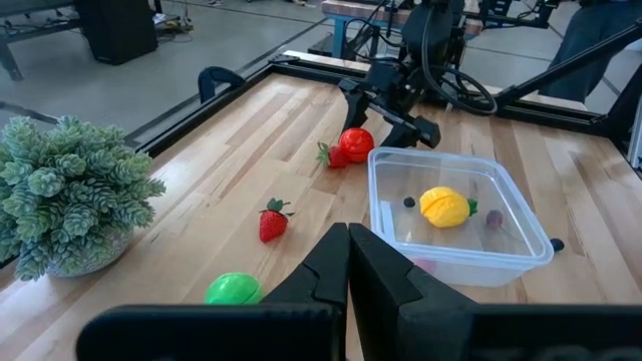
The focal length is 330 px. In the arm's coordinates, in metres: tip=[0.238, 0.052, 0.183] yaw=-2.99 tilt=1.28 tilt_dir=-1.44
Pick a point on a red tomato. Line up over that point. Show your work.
Red tomato: at (357, 140)
Where the gripper would land: below the picture
Error right in the picture ≈ 0.048 m
Error up in the picture ≈ 0.344 m
Picture right, in the arm's axes = (cos(yaw), sin(yaw)) = (cos(-2.99), sin(-2.99)) = (-0.989, -0.151)
Picture up, in the arm's axes = (-sin(yaw), cos(yaw)) = (0.151, -0.989)
Move = error right · picture right + error up · picture up = 0.048 · (-0.989, -0.151) + 0.344 · (0.151, -0.989) = (0.004, -0.347) m
Goal = tip + move = (0.238, 0.052) + (0.004, -0.347) = (0.242, -0.295) m
Length of the move = √(0.004² + (-0.347)²) = 0.347 m
Lined up before the move (within 0.02 m)? 0.347 ≥ 0.02, so no
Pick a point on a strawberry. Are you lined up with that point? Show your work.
Strawberry: at (273, 225)
Where the gripper would land: below the picture
Error right in the picture ≈ -0.056 m
Error up in the picture ≈ 0.189 m
Picture right, in the arm's axes = (cos(yaw), sin(yaw)) = (cos(-2.99), sin(-2.99)) = (-0.989, -0.151)
Picture up, in the arm's axes = (-sin(yaw), cos(yaw)) = (0.151, -0.989)
Move = error right · picture right + error up · picture up = -0.056 · (-0.989, -0.151) + 0.189 · (0.151, -0.989) = (0.084, -0.178) m
Goal = tip + move = (0.238, 0.052) + (0.084, -0.178) = (0.322, -0.126) m
Length of the move = √(0.084² + (-0.178)²) = 0.197 m
Lined up (within 0.02 m)? 0.197 ≥ 0.02, so no
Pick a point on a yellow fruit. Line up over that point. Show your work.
Yellow fruit: at (446, 207)
Where the gripper would land: below the picture
Error right in the picture ≈ 0.145 m
Error up in the picture ≈ 0.213 m
Picture right, in the arm's axes = (cos(yaw), sin(yaw)) = (cos(-2.99), sin(-2.99)) = (-0.989, -0.151)
Picture up, in the arm's axes = (-sin(yaw), cos(yaw)) = (0.151, -0.989)
Move = error right · picture right + error up · picture up = 0.145 · (-0.989, -0.151) + 0.213 · (0.151, -0.989) = (-0.111, -0.233) m
Goal = tip + move = (0.238, 0.052) + (-0.111, -0.233) = (0.127, -0.181) m
Length of the move = √((-0.111)² + (-0.233)²) = 0.258 m
Lined up before the move (within 0.02 m)? 0.258 ≥ 0.02, so no
